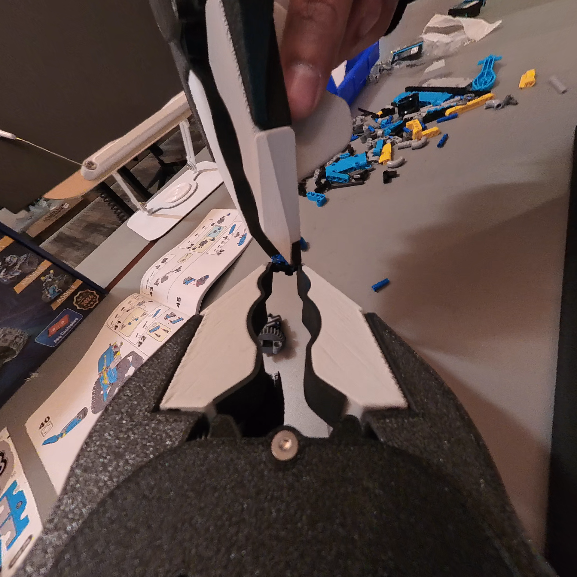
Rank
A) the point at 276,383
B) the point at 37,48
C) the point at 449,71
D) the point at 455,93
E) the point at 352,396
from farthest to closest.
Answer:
the point at 449,71 → the point at 455,93 → the point at 37,48 → the point at 276,383 → the point at 352,396

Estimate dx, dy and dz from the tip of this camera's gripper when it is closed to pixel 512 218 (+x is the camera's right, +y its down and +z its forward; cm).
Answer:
(19.7, -4.8, 6.0)

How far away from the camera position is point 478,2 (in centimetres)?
49.0

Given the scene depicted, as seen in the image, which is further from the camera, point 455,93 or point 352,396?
point 455,93

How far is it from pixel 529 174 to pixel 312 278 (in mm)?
270

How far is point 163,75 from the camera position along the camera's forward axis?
34.9cm

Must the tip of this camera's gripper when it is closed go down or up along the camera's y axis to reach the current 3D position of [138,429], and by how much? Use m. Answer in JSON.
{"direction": "down", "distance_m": 0.048}

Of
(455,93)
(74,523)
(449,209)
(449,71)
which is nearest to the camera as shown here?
(74,523)

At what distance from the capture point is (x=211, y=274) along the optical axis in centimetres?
29.8

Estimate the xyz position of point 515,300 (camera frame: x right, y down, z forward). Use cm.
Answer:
(16.4, 0.9, 17.5)

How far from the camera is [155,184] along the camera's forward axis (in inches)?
93.87

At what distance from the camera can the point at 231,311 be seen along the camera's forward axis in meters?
0.095

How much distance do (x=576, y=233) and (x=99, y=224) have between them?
131.21 inches

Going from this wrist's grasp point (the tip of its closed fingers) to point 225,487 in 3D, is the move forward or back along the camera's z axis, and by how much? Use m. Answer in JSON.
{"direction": "back", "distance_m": 0.107}

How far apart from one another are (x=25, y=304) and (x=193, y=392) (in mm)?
381

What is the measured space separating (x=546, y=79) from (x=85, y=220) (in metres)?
3.718

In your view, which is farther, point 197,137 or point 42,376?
point 197,137

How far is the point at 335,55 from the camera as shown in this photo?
9.4cm

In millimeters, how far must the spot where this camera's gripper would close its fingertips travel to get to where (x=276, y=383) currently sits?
105

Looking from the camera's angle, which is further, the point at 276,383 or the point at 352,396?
the point at 276,383

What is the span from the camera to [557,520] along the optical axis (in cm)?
11.1

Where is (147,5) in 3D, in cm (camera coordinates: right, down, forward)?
(-19.3, -38.7, 33.1)

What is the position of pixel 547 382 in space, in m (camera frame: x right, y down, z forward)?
(0.154, 0.056, 0.145)

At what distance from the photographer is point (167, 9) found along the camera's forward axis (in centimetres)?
10.1

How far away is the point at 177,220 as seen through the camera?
0.435 meters

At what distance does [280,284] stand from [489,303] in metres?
0.180

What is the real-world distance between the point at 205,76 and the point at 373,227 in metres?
0.205
